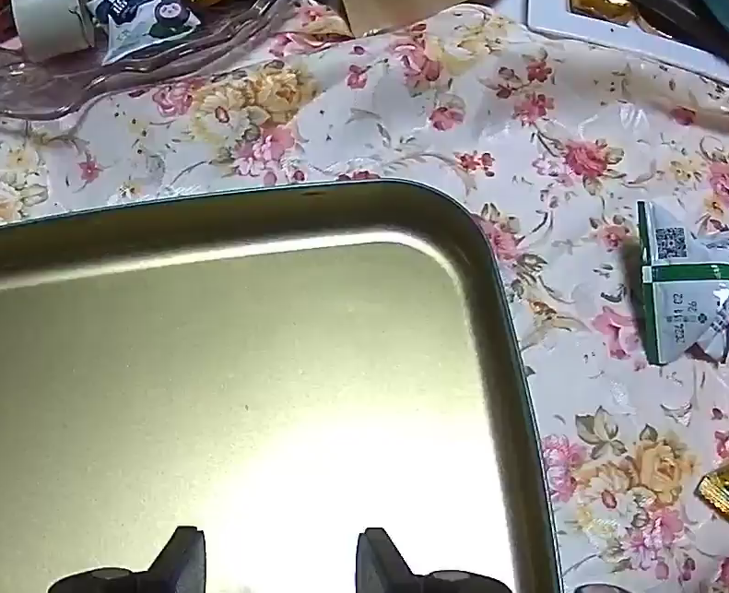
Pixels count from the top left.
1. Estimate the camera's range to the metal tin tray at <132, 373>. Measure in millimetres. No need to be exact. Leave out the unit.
253
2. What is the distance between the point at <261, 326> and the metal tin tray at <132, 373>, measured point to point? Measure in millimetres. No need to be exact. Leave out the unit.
53
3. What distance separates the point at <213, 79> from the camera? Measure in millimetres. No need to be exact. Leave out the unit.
290
